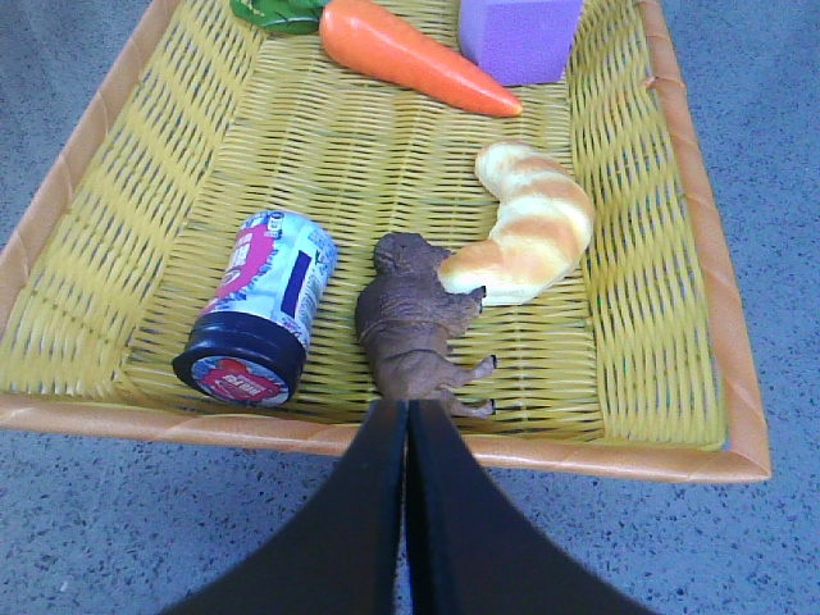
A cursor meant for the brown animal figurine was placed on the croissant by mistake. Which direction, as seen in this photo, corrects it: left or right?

left

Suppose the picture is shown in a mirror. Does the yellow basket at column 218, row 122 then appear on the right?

yes

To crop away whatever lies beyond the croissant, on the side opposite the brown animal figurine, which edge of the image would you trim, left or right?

right

